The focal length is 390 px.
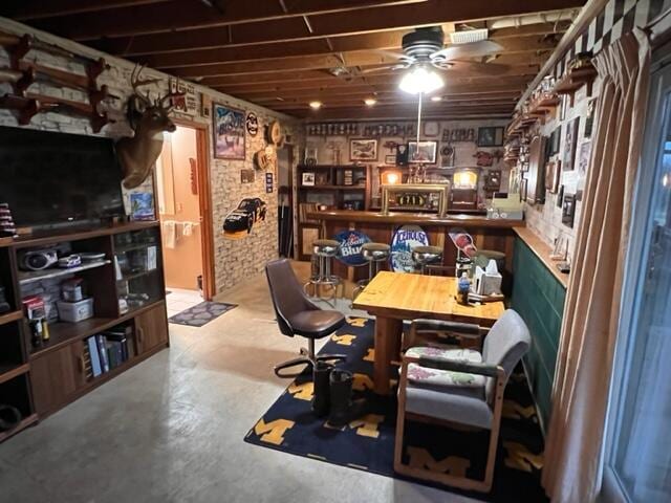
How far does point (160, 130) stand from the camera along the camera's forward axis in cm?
355

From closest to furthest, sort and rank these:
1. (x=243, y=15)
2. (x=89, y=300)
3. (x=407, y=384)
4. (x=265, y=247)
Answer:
(x=407, y=384)
(x=243, y=15)
(x=89, y=300)
(x=265, y=247)

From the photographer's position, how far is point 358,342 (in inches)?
151

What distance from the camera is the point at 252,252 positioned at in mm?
6117

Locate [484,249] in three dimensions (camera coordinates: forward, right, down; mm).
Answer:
(4660, 1770, -19)

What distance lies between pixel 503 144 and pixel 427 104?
5.81 feet

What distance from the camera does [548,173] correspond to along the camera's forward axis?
11.0 ft

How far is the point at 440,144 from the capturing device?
707 cm

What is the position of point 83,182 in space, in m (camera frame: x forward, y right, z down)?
(3.14, -2.02, -0.55)

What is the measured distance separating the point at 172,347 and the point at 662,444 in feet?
11.7

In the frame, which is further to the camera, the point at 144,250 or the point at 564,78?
the point at 144,250

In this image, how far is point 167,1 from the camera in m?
2.56

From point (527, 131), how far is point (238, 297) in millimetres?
4150

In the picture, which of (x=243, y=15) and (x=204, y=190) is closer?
(x=243, y=15)

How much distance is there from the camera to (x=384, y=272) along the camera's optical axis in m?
3.65

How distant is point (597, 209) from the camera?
5.44 ft

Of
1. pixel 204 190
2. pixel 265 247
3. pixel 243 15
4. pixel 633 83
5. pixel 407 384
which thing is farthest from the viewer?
pixel 265 247

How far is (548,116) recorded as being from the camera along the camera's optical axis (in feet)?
11.9

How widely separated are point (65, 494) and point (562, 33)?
4242 mm

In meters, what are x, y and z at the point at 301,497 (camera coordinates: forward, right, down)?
(1.97, -0.17, 1.23)

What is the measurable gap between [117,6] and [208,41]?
29.7 inches

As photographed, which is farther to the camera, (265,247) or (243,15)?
(265,247)

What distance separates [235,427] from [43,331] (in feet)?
4.81
